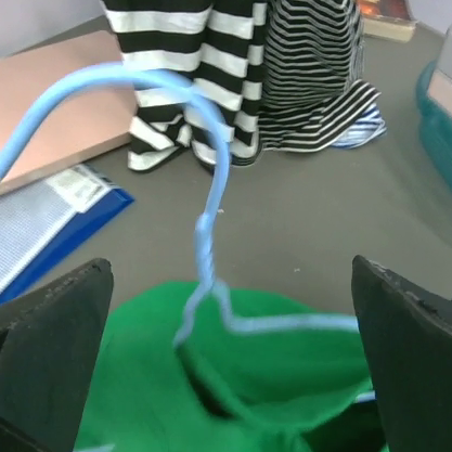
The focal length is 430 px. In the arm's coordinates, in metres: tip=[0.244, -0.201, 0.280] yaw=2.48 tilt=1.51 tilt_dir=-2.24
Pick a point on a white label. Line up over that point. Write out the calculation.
White label: at (77, 185)
Going straight down, the gripper lands at: (219, 417)
Offset right in the picture ≈ -0.163 m
Offset up in the picture ≈ 0.228 m
Picture right, in the arm's axes = (cos(yaw), sin(yaw)) = (cos(2.48), sin(2.48)) = (-0.789, 0.614)
Picture up, in the arm's axes = (-sin(yaw), cos(yaw)) = (-0.614, -0.789)
Move = offset right × picture right + offset up × picture up = -0.163 × (-0.789, 0.614) + 0.228 × (-0.614, -0.789) = (-0.011, -0.280) m
Target = tip + move = (0.244, -0.201) + (-0.011, -0.280) = (0.233, -0.481) m
Length of the move = √((-0.011)² + (-0.280)²) = 0.280 m
Already lined up (within 0.02 m)? 0.280 ≥ 0.02, so no
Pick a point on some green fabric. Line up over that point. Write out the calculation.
Green fabric: at (229, 402)
Going straight down, the gripper lands at: (219, 417)
Offset right in the picture ≈ 0.008 m
Offset up in the picture ≈ 0.006 m
Picture right, in the arm's axes = (cos(yaw), sin(yaw)) = (cos(2.48), sin(2.48)) = (-0.789, 0.614)
Picture up, in the arm's axes = (-sin(yaw), cos(yaw)) = (-0.614, -0.789)
Move = offset right × picture right + offset up × picture up = 0.008 × (-0.789, 0.614) + 0.006 × (-0.614, -0.789) = (-0.010, 0.000) m
Target = tip + move = (0.244, -0.201) + (-0.010, 0.000) = (0.234, -0.201) m
Length of the move = √((-0.010)² + 0.000²) = 0.010 m
Already lined up (within 0.02 m)? 0.010 < 0.02, so yes
